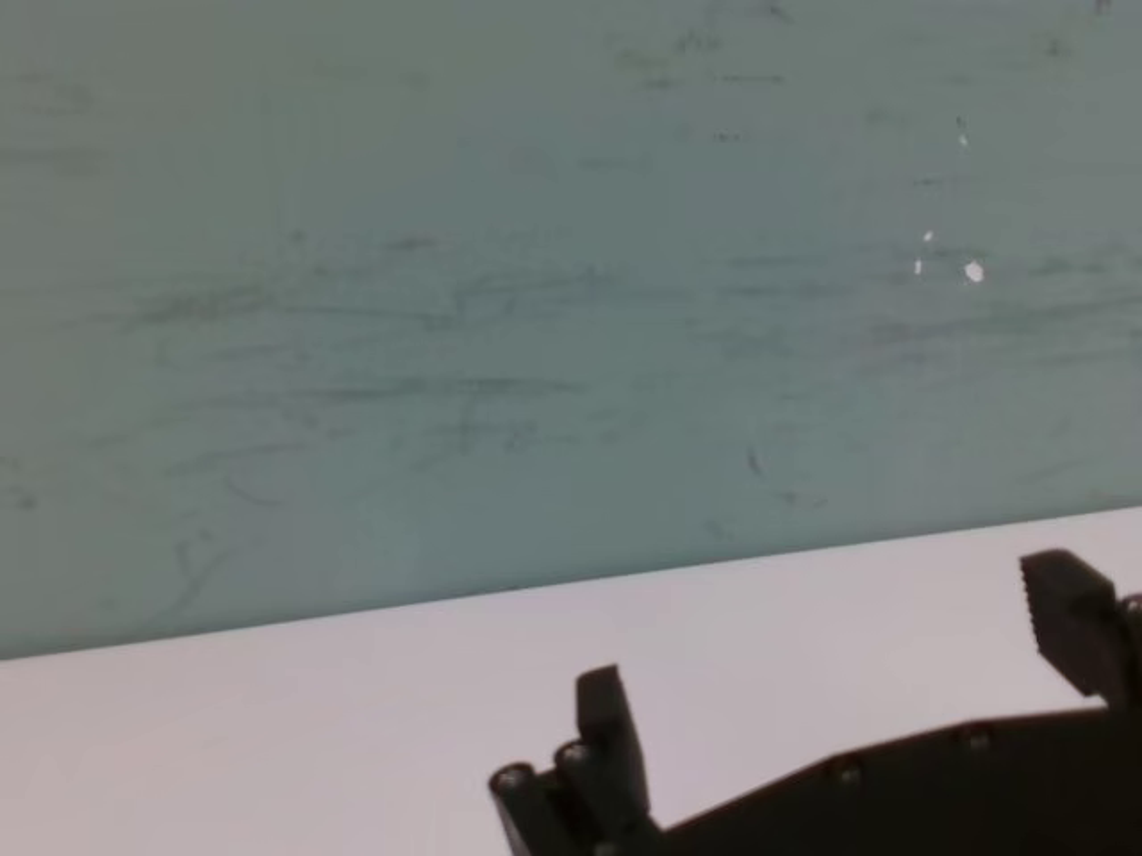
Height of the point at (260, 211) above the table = 180 millimeters
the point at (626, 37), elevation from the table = 234 millimeters
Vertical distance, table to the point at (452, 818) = 0 millimeters
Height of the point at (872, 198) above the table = 159 millimeters
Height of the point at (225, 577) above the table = 24 millimeters
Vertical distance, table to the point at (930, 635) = 0 millimeters
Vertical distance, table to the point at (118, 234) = 176 millimeters
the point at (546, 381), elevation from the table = 96 millimeters
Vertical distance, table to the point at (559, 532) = 24 millimeters
